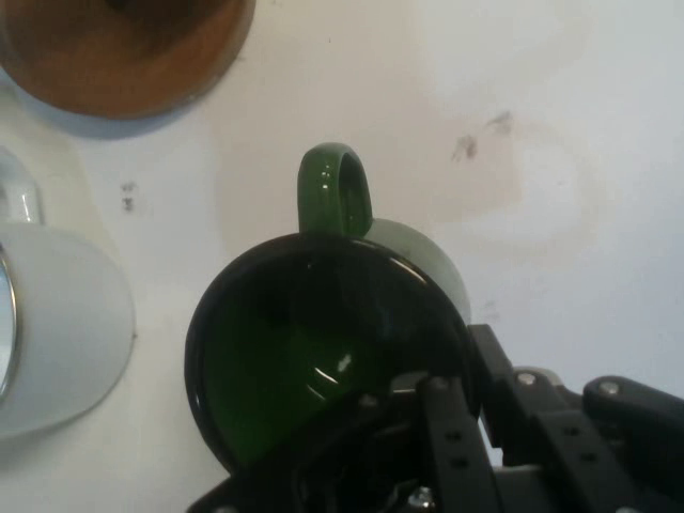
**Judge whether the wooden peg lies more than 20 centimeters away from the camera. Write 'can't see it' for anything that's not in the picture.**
can't see it

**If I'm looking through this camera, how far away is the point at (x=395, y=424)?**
Around 13.7 centimeters.

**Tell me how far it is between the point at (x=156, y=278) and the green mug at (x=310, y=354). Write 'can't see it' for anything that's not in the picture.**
Around 13.5 centimeters.

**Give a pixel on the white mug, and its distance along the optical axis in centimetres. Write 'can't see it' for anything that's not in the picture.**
(x=53, y=321), 26.1 centimeters

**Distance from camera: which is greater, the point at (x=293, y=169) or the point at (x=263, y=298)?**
The point at (x=293, y=169).

